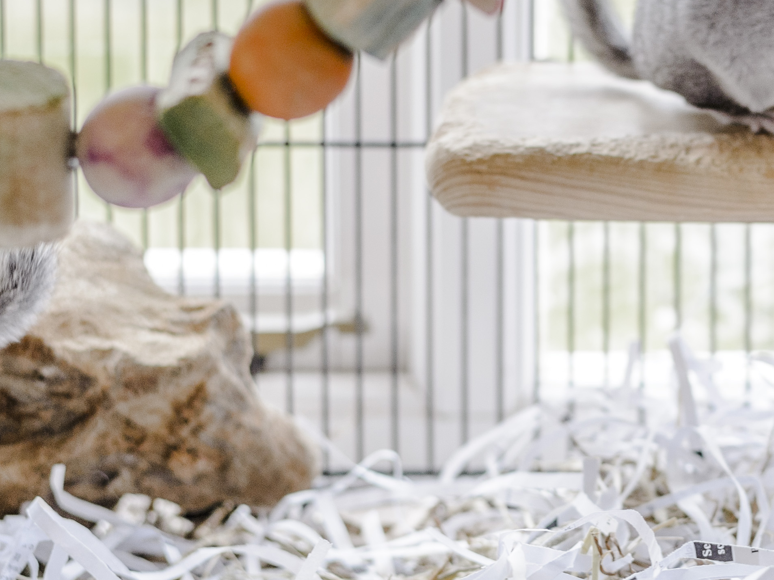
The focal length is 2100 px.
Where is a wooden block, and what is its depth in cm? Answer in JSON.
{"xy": [625, 155], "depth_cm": 78.1}
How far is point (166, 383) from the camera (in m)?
0.92
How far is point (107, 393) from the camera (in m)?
0.91
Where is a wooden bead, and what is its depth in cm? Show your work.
Location: (11, 153)
Edge pixels: (5, 59), (19, 247)
Apparent size = √((19 - 5)² + (247 - 59)²) = 189 px
Actual size ≈ 5.0 cm
Depth = focal length · actual size / apparent size = 2100 · 5.0 / 189 = 55.6 cm
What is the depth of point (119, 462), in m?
0.93
